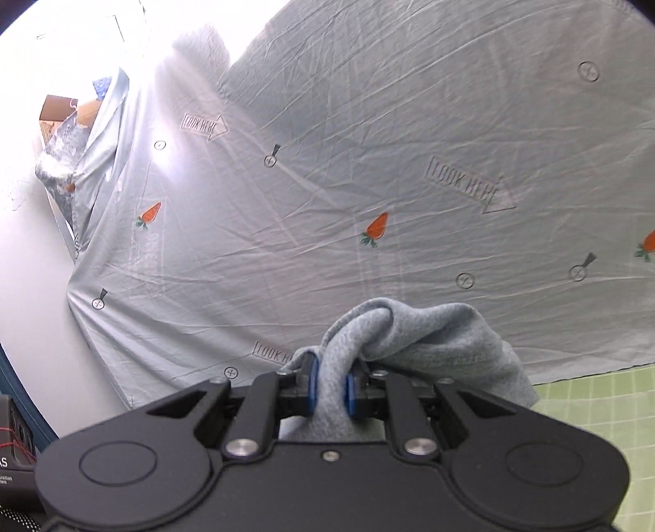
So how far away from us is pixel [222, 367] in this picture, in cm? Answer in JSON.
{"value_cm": 61.3}
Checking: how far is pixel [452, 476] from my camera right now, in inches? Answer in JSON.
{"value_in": 1.8}
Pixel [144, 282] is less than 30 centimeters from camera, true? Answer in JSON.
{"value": false}
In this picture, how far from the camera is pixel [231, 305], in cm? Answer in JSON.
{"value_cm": 61.1}
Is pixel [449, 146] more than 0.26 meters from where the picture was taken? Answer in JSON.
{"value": true}
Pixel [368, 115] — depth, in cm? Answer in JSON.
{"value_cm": 42.5}
